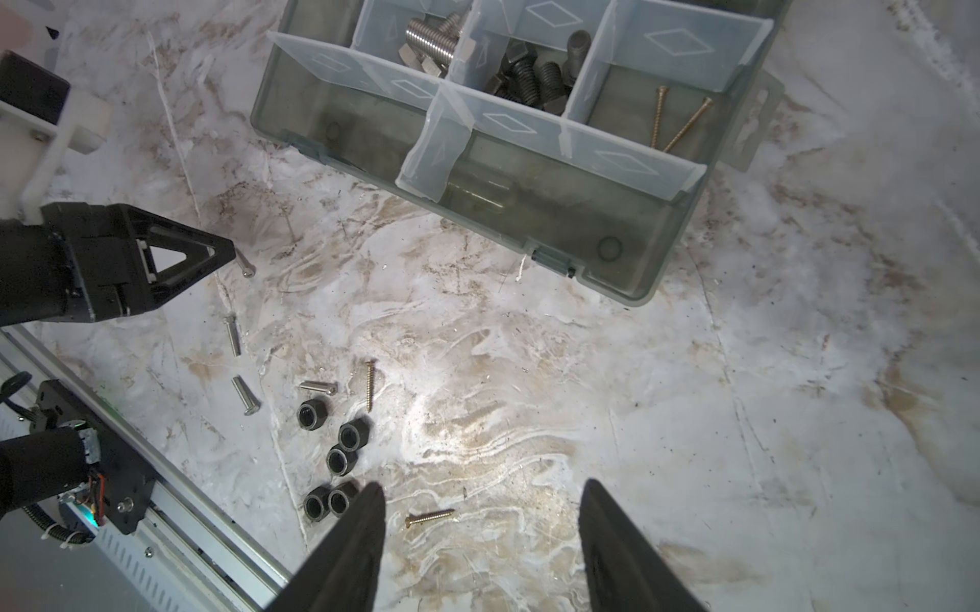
The gripper is lined up with the brass screw near column 444, row 513 once it moves 3 centimeters left and 16 centimeters down.
The range from the camera to the brass screw near column 444, row 513 is 26 centimeters.
To be in line with the silver screw near column 229, row 320, the fingertips should slide 23 centimeters left.
For the fingertips to be even with the silver screw near column 229, row 320, the arm must advance 22 centimeters.
